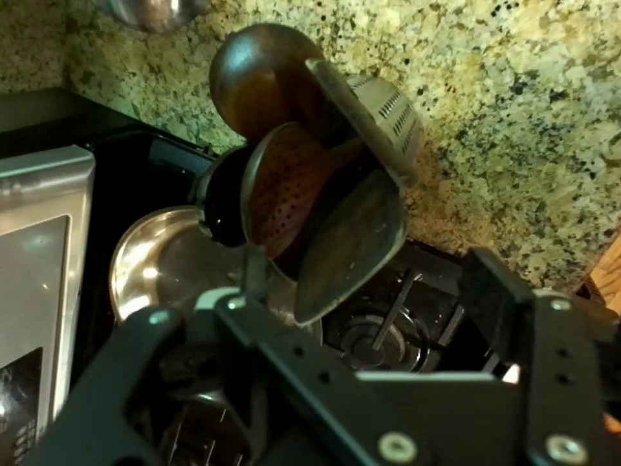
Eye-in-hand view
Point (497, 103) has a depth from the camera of 18.0 inches.
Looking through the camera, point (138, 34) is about 21.1 inches away.
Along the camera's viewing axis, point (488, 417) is 3.5 inches out.
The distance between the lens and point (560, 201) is 18.6 inches.
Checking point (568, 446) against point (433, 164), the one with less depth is point (568, 446).
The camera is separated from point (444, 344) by 21.4 inches.
